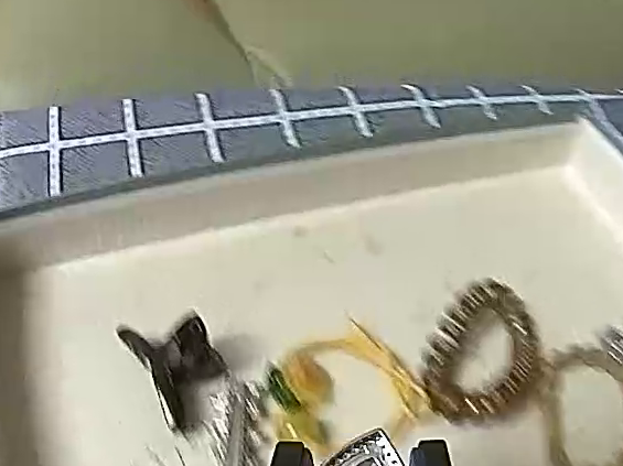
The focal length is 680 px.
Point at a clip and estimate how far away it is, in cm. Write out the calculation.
Position in the image: (180, 361)
Edge pixels: (152, 379), (212, 346)
Size in pixels = √((212 − 152)² + (379 − 346)²) = 68 px
Real size ≈ 2.2 cm
Depth = focal length × real size / size in pixels = 680 × 2.2 / 68 = 22.0 cm
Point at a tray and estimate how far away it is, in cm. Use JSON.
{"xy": [588, 163], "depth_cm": 32.9}
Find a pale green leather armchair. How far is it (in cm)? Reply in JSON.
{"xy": [282, 19], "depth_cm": 62.3}
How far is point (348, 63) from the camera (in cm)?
58.2
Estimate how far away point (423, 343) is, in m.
0.253
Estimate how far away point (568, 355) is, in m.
0.254
